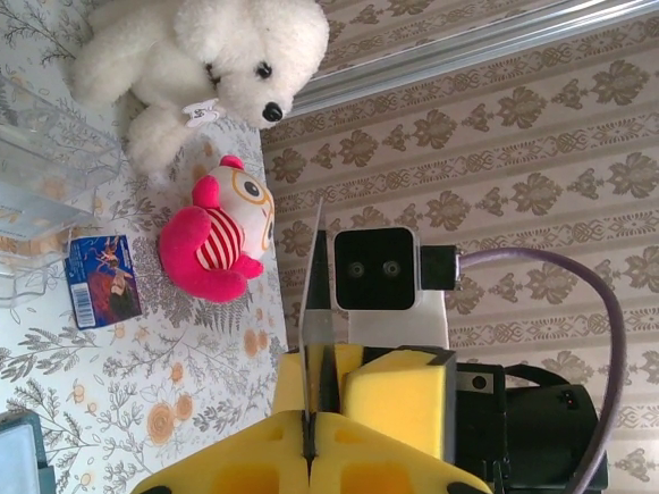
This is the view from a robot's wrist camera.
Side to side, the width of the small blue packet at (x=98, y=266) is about 5.2 cm.
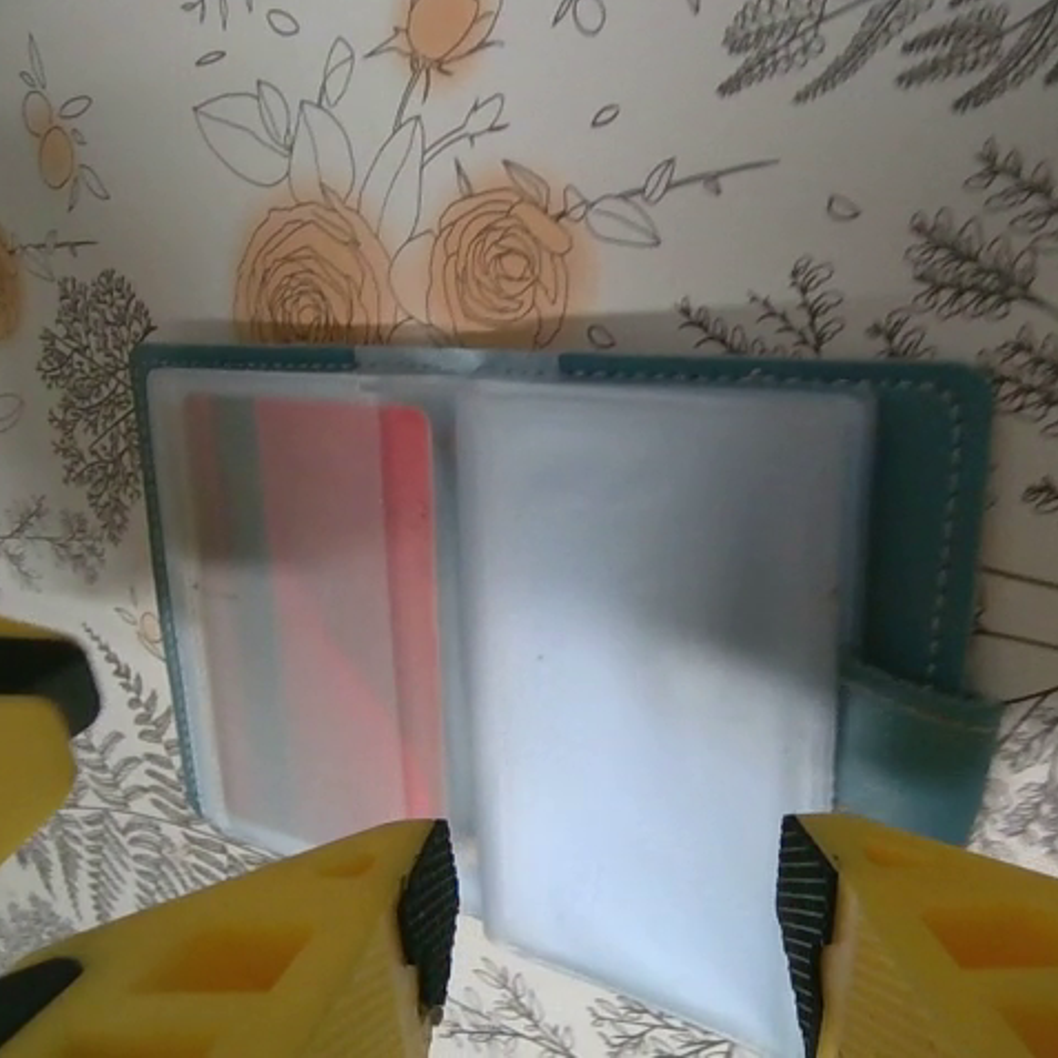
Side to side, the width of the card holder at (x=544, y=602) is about 9.8 cm.
